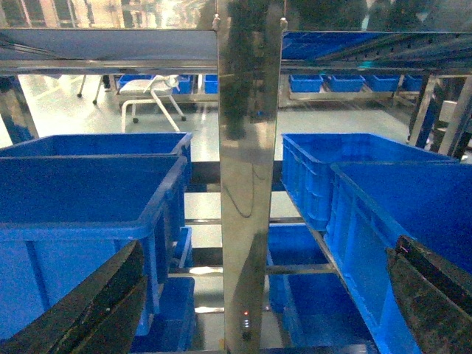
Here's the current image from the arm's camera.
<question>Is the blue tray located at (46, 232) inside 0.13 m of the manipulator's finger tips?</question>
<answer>no</answer>
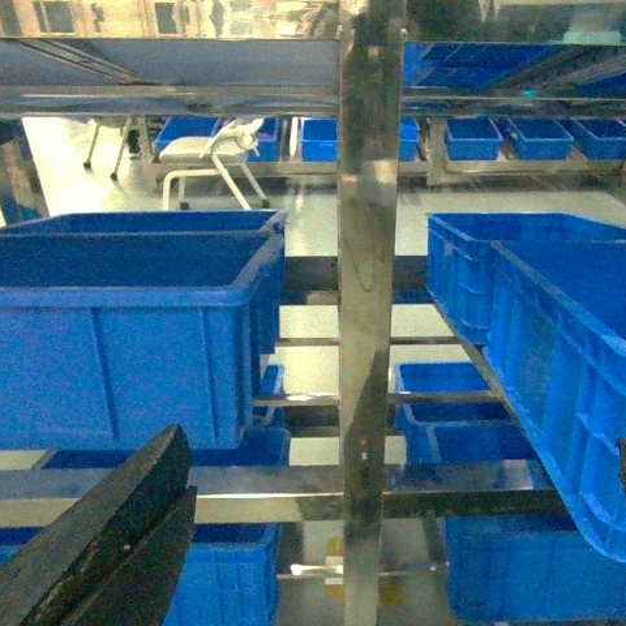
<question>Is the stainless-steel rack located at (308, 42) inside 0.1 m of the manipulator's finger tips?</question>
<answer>no</answer>
